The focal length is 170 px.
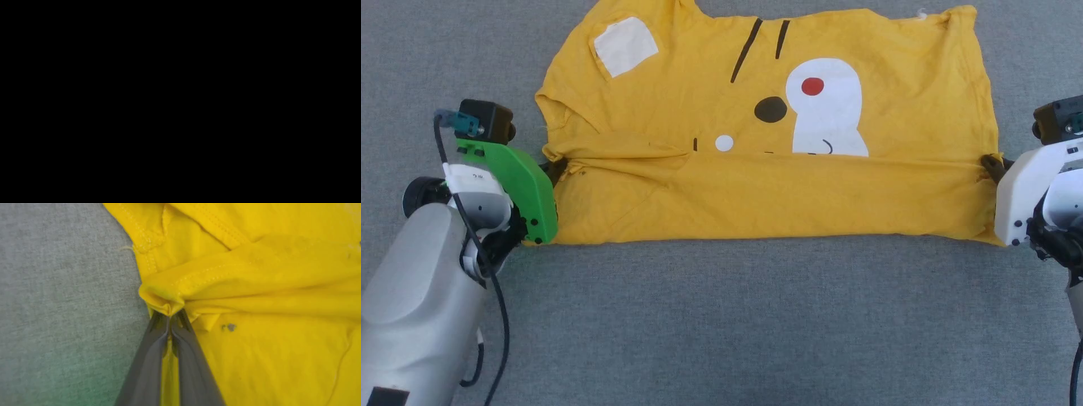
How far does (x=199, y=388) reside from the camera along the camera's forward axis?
6.2 cm

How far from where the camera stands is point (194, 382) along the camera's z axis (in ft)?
0.212

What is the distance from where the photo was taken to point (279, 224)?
0.149 m

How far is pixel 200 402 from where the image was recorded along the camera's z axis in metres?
0.058

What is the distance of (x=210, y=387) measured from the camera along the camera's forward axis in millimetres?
61

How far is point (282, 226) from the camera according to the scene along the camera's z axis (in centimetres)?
14.9
